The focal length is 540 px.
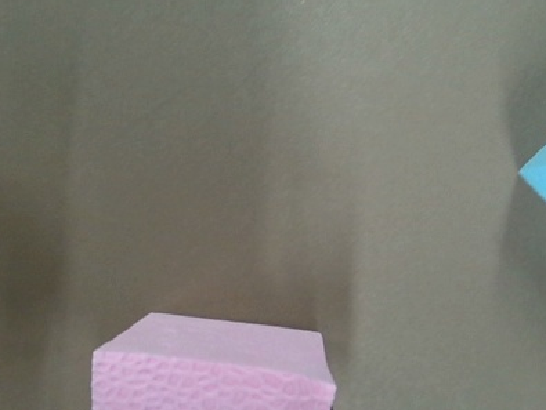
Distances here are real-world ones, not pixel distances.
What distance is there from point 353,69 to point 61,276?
0.413 feet

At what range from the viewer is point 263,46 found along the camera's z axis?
0.193 meters

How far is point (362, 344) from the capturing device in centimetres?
18.5

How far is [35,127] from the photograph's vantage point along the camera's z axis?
0.187 meters

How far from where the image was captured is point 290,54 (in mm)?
193

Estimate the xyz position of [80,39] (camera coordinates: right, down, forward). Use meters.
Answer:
(-0.068, -0.059, 0.190)

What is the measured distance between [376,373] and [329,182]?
68mm

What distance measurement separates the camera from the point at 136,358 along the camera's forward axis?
0.123 m

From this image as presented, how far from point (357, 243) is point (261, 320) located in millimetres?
43

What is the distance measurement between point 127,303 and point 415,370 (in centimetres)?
10.3

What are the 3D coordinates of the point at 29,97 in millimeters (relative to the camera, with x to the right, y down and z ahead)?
(-86, -38, 188)

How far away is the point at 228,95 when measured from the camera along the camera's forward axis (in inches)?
7.52

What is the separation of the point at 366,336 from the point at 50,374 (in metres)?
0.111

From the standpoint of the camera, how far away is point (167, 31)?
0.630ft

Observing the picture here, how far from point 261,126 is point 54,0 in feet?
0.285

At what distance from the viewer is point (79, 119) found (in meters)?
0.188

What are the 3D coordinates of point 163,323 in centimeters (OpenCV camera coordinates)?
(-3.3, 3.6, 15.9)

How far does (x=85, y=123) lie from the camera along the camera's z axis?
18.8 cm
